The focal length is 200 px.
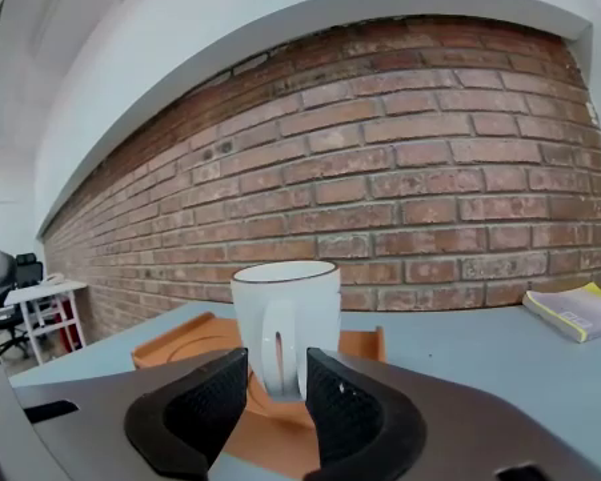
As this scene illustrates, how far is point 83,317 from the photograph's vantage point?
1063 millimetres

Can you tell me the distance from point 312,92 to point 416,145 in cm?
25.8

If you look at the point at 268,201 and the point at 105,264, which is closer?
the point at 268,201

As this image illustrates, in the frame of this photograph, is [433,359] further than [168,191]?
No

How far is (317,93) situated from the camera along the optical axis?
0.418 metres

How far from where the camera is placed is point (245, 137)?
1.570 ft

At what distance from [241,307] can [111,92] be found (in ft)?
3.387

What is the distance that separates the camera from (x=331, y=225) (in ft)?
1.413

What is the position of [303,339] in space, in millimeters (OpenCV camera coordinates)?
(3, 54, 104)

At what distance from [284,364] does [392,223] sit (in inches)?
14.64

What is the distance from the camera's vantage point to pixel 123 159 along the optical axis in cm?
66.8

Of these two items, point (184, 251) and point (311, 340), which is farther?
point (184, 251)

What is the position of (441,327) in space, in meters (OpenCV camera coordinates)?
(0.253, 0.146, 0.308)

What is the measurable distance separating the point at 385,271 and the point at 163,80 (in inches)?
29.47

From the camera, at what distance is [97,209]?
0.786 m

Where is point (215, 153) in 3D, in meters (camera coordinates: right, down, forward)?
(-0.232, -0.248, 0.510)

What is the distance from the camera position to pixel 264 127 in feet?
1.513

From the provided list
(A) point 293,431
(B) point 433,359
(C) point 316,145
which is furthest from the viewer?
(C) point 316,145

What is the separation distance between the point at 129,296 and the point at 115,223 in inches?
14.37

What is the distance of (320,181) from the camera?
1.421 ft

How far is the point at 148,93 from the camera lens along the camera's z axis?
427 mm

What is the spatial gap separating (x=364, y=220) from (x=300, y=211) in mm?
138

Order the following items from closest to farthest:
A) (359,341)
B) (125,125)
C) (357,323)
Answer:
(359,341) → (357,323) → (125,125)
